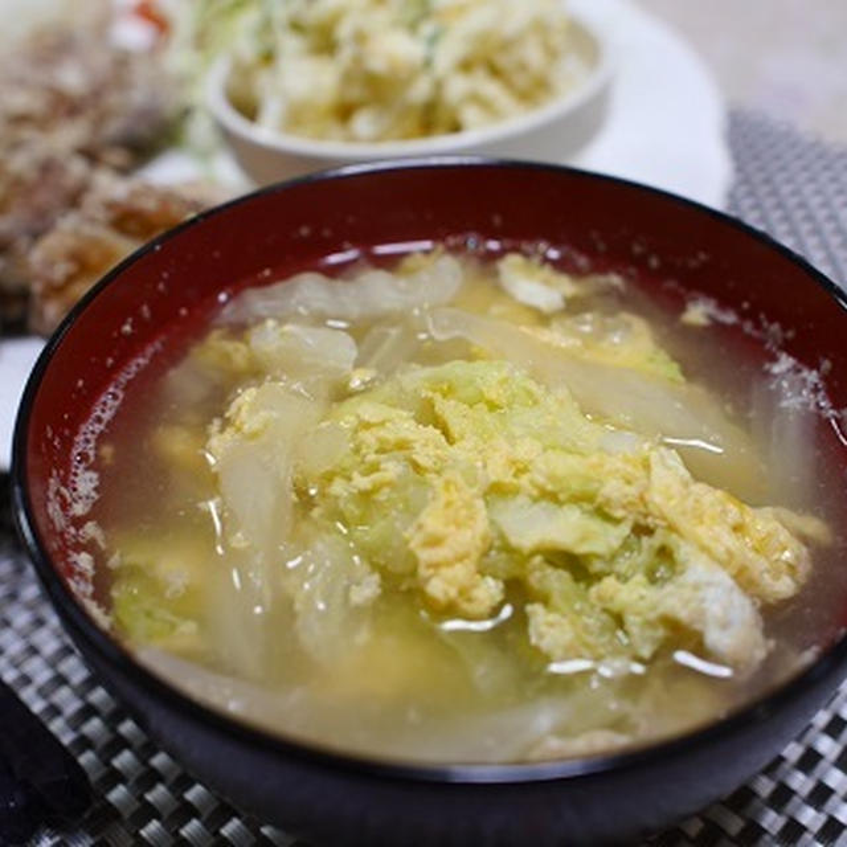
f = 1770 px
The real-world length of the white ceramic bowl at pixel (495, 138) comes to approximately 8.1cm.
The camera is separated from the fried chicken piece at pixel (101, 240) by 34.5cm.
